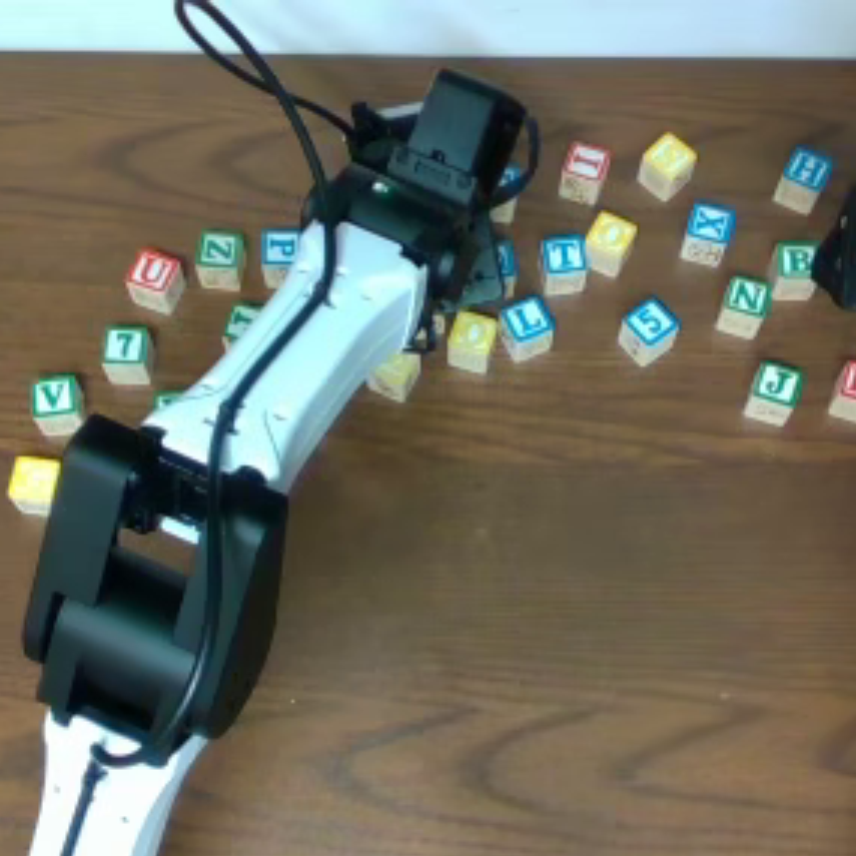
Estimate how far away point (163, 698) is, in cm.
57.1
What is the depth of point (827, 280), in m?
0.747
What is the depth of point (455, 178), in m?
0.735
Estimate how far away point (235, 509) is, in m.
0.538
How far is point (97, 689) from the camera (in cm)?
58.5
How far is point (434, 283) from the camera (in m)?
0.703
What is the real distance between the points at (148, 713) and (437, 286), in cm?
27.4
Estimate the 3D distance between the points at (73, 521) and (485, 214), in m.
0.406
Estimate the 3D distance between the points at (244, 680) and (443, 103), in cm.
33.5
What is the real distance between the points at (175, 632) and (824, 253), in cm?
42.7
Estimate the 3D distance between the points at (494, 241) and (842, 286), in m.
0.243
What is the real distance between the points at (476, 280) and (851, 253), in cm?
25.4
